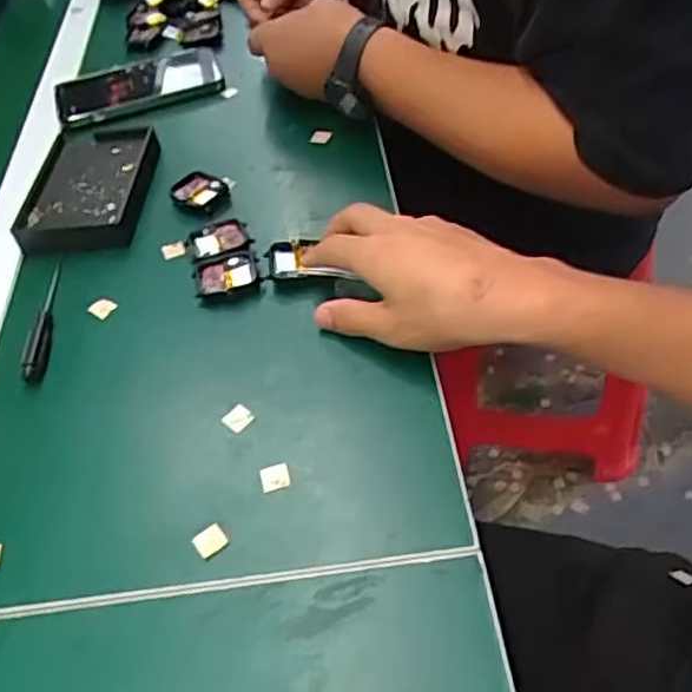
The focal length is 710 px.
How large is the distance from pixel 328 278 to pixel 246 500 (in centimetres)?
16.2

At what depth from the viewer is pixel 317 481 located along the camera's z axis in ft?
1.300

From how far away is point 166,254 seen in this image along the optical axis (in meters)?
0.538

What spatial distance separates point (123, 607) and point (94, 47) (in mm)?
626

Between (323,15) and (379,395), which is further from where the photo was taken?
(323,15)

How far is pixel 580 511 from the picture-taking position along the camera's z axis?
1.177 meters

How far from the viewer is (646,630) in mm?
482

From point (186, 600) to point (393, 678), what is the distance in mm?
110

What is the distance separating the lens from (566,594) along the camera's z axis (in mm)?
521

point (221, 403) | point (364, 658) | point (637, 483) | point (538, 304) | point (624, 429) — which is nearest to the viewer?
point (364, 658)

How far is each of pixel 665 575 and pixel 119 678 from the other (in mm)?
392

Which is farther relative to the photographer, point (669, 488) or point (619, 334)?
point (669, 488)

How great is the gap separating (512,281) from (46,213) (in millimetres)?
377

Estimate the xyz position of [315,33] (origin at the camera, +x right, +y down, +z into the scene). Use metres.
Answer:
(-0.028, -0.281, 0.638)

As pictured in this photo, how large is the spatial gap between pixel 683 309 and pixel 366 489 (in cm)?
20.4

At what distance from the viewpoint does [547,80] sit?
467 millimetres

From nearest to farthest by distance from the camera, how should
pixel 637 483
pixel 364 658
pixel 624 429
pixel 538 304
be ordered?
pixel 364 658, pixel 538 304, pixel 624 429, pixel 637 483

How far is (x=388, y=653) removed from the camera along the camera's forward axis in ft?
1.083

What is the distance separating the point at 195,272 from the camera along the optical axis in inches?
20.09

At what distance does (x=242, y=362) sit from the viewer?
0.458 m

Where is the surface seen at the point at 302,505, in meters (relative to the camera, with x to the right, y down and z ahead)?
(-0.024, 0.088, 0.388)

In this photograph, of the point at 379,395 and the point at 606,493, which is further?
the point at 606,493

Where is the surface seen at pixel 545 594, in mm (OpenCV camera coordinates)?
(146, 183, 524)
